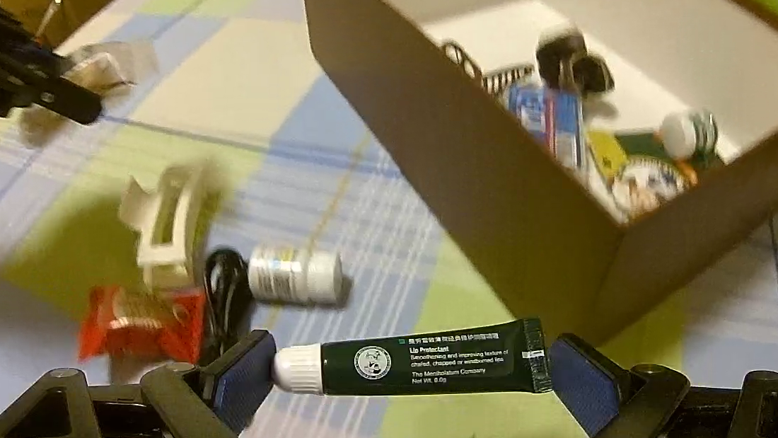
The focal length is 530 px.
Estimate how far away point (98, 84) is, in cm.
25.0
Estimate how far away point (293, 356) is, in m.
0.133
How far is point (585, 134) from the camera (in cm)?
36.1
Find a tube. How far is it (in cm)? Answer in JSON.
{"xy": [495, 359], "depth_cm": 13.6}
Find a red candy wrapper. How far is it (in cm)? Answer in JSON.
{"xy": [141, 323], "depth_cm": 24.1}
